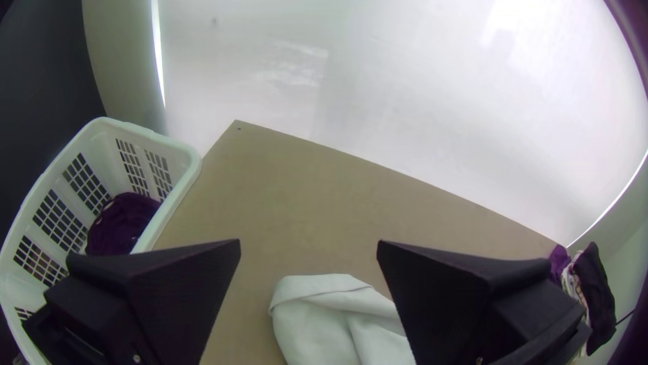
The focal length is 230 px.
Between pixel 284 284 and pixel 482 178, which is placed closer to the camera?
pixel 284 284

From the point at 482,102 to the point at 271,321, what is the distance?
0.58 meters

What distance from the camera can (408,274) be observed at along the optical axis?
0.08 meters

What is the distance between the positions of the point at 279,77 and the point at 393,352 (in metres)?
0.57

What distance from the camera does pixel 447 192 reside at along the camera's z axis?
448mm

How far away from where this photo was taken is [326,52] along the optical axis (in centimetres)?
43.1

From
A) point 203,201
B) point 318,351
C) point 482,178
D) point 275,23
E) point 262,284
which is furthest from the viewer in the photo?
point 482,178

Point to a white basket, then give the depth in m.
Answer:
(192, 163), 0.364 m

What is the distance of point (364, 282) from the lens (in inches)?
10.95

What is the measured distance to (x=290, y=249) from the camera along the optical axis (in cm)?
31.5

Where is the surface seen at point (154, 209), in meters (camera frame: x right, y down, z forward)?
(-0.401, 0.060, 0.512)

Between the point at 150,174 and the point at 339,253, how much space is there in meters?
0.46

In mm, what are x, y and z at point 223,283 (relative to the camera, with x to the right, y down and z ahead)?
(-36, 41, 88)

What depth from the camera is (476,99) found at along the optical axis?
1.273 ft

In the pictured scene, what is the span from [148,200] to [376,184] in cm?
56.7

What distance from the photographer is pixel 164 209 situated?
302 mm

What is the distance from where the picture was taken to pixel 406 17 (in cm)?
32.7

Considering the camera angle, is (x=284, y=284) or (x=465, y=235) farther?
(x=465, y=235)
